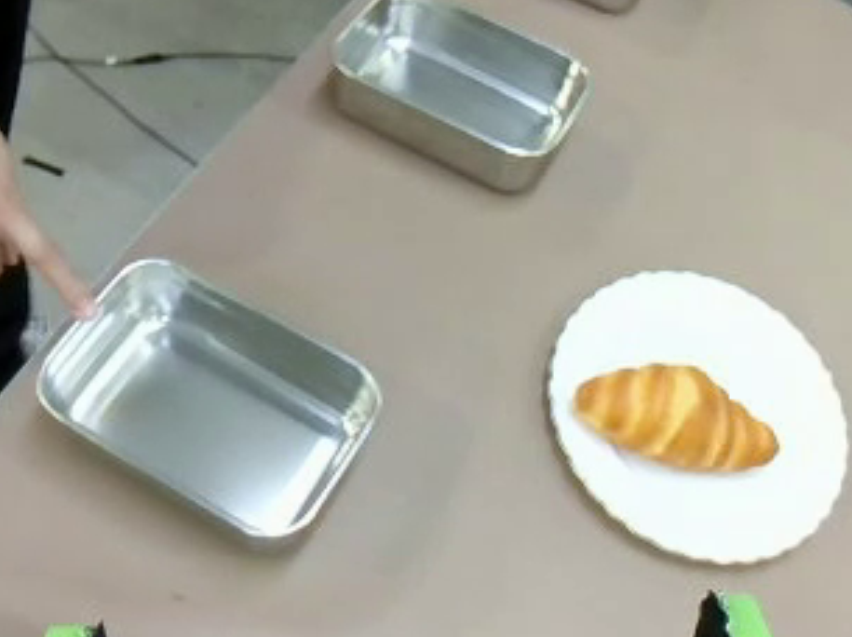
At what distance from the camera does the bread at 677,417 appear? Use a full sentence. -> The bread at 677,417 sits 622mm from the camera.
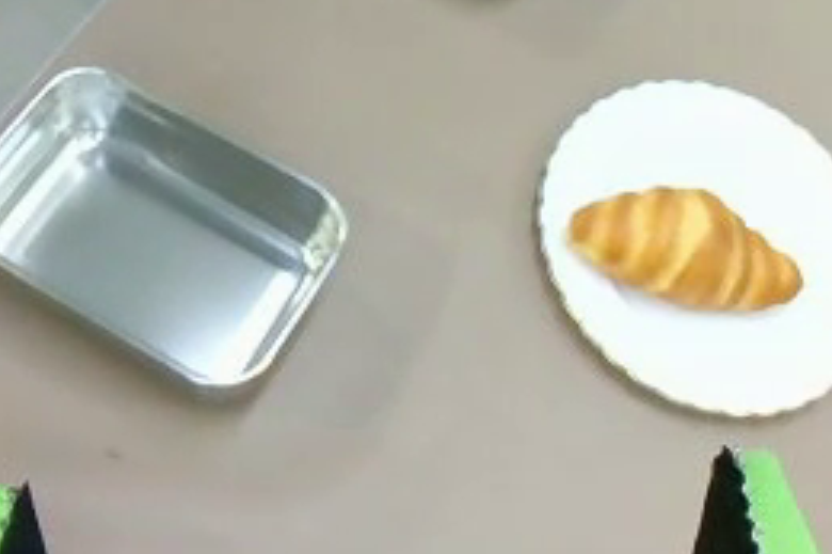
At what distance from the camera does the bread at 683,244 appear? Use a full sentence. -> The bread at 683,244 sits 623mm from the camera.
